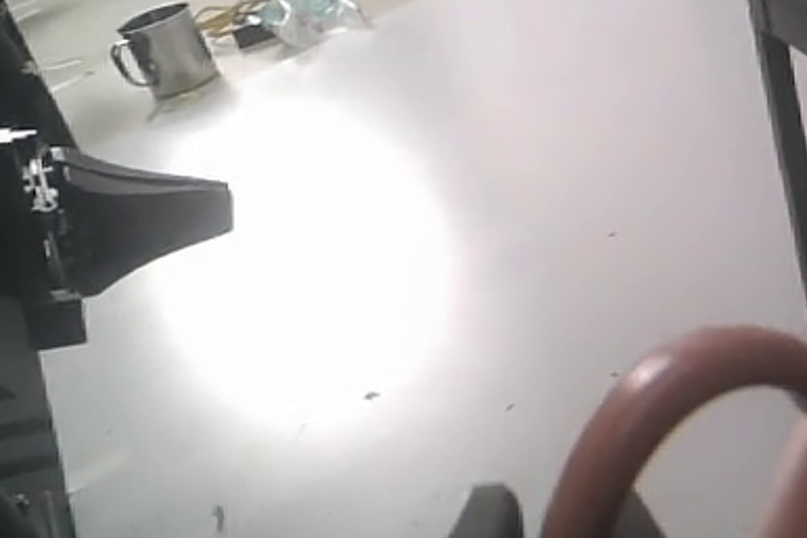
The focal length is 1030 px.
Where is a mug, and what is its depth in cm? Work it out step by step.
Position in the image: (166, 42)
Endpoints: (141, 13), (178, 93)
Size in the image = √((178 − 141)² + (93 − 13)²) = 88 px
Physical size ≈ 10.9 cm
Distance = focal length × physical size / size in the image = 1030 × 10.9 / 88 = 127.6 cm
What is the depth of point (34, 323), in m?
0.415
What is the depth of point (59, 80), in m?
1.451
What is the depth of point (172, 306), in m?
0.742
